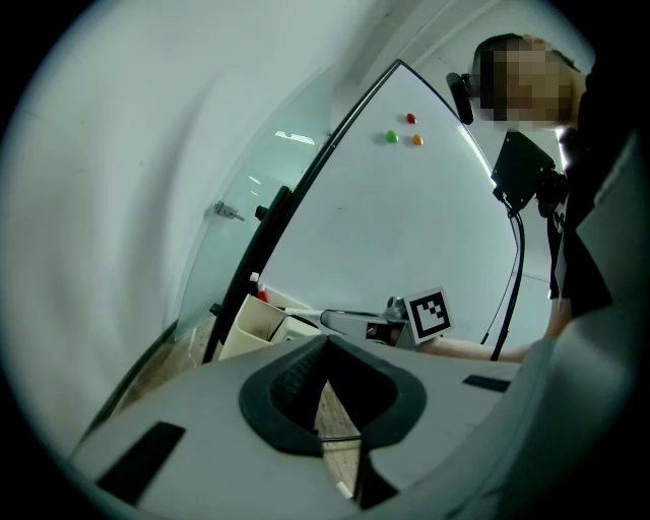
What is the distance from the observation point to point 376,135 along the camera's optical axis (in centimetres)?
25.9

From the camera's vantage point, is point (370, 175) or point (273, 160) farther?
point (273, 160)

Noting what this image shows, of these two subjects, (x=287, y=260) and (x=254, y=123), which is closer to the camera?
(x=287, y=260)

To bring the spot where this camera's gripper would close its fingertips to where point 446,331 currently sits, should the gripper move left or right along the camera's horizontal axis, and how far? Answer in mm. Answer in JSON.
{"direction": "right", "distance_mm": 156}

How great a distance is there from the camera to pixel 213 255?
0.834 meters

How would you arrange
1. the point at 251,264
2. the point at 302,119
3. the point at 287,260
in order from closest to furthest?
the point at 251,264
the point at 287,260
the point at 302,119

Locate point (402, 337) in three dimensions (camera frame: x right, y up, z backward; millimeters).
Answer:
(105, -106, -181)

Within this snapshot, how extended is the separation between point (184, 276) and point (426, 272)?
1.179 m

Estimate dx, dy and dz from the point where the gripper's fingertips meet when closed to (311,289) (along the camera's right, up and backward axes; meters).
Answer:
(-0.033, -0.005, -0.175)

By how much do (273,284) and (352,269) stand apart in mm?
152

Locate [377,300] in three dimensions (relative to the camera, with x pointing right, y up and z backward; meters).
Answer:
(0.116, -0.091, -0.323)

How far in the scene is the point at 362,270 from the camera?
0.301m

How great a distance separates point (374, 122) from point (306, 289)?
37.6 centimetres

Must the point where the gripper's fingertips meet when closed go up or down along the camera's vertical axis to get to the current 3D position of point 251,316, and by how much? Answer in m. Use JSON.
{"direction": "down", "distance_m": 0.032}

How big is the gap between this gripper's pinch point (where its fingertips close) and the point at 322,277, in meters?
0.177

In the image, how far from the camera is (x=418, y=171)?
0.294m

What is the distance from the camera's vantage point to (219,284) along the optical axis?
92.6 cm

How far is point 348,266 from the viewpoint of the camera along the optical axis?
293 mm

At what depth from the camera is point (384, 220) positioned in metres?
0.294

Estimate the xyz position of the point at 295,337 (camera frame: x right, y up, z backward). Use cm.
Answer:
(-3.8, -10.1, -18.3)

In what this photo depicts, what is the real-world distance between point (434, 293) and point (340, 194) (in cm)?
22.1

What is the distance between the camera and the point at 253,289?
207 millimetres

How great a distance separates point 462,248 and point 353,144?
0.424 meters

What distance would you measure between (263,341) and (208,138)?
0.724 metres

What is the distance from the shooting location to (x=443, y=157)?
305mm

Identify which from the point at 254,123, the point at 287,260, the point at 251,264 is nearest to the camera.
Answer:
the point at 251,264

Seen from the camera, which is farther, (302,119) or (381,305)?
(302,119)
